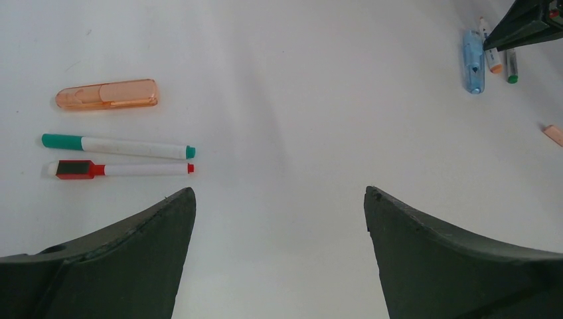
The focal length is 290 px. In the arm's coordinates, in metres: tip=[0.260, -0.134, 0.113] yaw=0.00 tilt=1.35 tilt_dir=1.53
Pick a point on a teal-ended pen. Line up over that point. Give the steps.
Teal-ended pen: pixel (55, 141)
Going straight down, the gripper lands at: (257, 236)
Error right in the picture ≈ -0.174 m
Error up in the picture ≈ 0.070 m
Picture right, in the arm's axes = (cos(yaw), sin(yaw)) = (cos(0.00), sin(0.00)) = (1.000, 0.000)
Picture up, in the arm's axes = (-sin(yaw), cos(yaw)) = (0.000, 1.000)
Move = error right · picture right + error up · picture up = -0.174 · (1.000, 0.000) + 0.070 · (0.000, 1.000) = (-0.174, 0.070) m
Goal = tip + move = (0.260, -0.134) + (-0.174, 0.070) = (0.086, -0.064) m
Length of the move = √((-0.174)² + 0.070²) = 0.188 m
Already lined up (within 0.02 m)? 0.188 ≥ 0.02, so no
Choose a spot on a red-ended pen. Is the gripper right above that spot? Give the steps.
Red-ended pen: pixel (69, 169)
Going straight down, the gripper lands at: (257, 236)
Error right in the picture ≈ -0.154 m
Error up in the picture ≈ 0.044 m
Picture right, in the arm's axes = (cos(yaw), sin(yaw)) = (cos(0.00), sin(0.00)) = (1.000, 0.000)
Picture up, in the arm's axes = (-sin(yaw), cos(yaw)) = (0.000, 1.000)
Move = error right · picture right + error up · picture up = -0.154 · (1.000, 0.000) + 0.044 · (0.000, 1.000) = (-0.154, 0.044) m
Goal = tip + move = (0.260, -0.134) + (-0.154, 0.044) = (0.106, -0.090) m
Length of the move = √((-0.154)² + 0.044²) = 0.160 m
Lined up (within 0.02 m)? 0.160 ≥ 0.02, so no
